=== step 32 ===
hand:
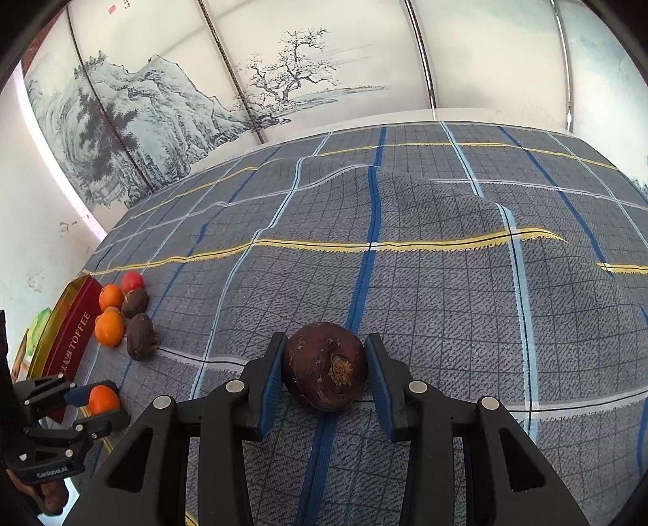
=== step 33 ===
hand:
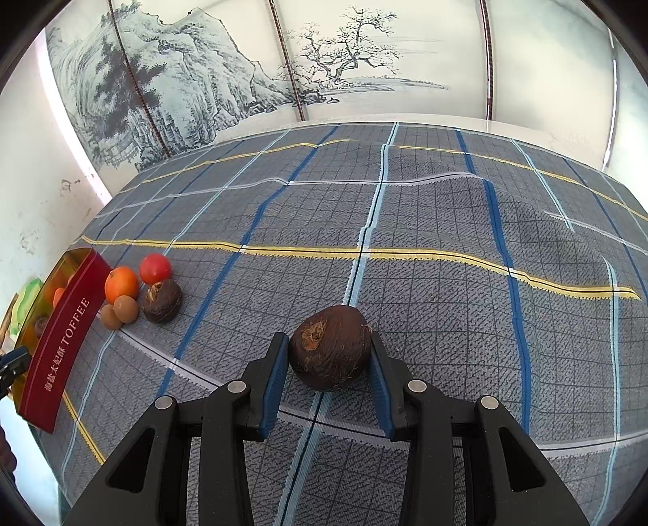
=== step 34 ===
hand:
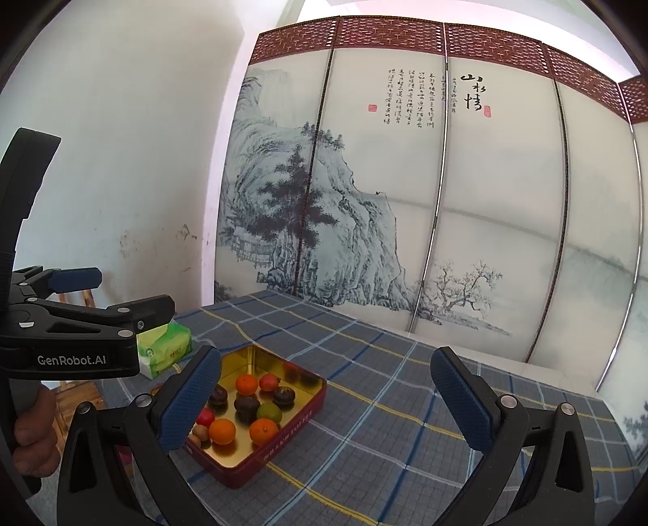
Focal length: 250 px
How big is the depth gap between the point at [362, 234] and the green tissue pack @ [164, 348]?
About 20.9 in.
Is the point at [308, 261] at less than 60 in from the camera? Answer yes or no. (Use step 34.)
Yes.
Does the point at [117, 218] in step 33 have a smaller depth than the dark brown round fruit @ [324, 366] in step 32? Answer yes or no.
No.
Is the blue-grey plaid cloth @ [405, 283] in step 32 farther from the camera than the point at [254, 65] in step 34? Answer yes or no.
No.
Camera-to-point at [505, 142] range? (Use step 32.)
About 9.7 in.
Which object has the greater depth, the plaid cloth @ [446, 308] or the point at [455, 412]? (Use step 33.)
The plaid cloth @ [446, 308].
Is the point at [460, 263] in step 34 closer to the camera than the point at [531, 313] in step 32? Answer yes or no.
No.
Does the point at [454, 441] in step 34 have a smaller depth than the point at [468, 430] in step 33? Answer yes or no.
No.
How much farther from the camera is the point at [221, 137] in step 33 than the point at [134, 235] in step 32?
8.1 in.
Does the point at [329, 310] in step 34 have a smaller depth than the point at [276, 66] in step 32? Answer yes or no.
No.
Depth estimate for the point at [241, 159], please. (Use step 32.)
About 18.8 in.
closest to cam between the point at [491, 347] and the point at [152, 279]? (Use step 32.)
The point at [491, 347].
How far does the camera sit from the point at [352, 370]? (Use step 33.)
About 3.8 in.
